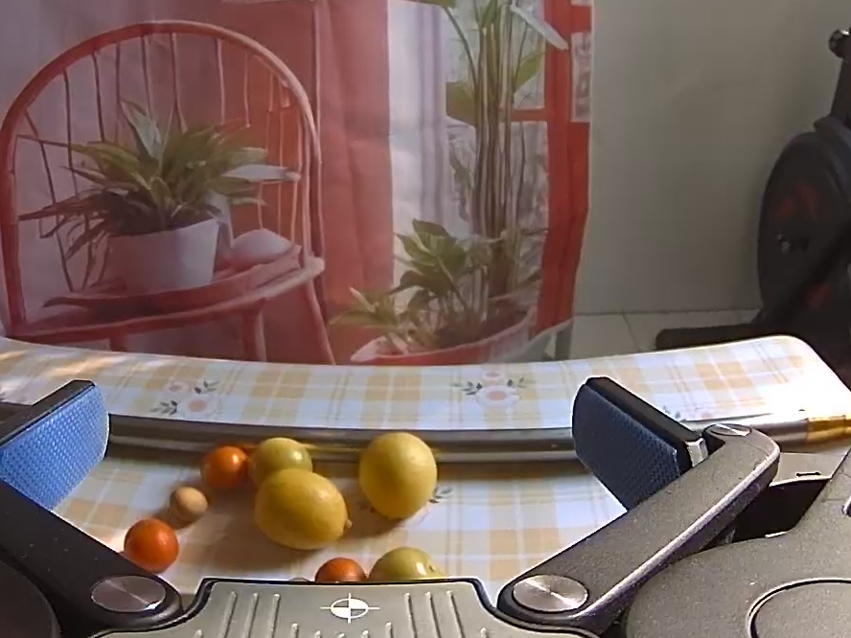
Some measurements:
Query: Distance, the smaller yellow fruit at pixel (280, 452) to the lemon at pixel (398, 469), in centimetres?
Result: Roughly 8.8 centimetres
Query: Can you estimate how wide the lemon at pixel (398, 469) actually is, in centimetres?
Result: Roughly 5.4 centimetres
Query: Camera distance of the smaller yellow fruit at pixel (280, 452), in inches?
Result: Roughly 19.6 inches
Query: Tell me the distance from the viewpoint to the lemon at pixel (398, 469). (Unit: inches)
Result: Roughly 18.4 inches
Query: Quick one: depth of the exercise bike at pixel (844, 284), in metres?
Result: Roughly 0.768 metres
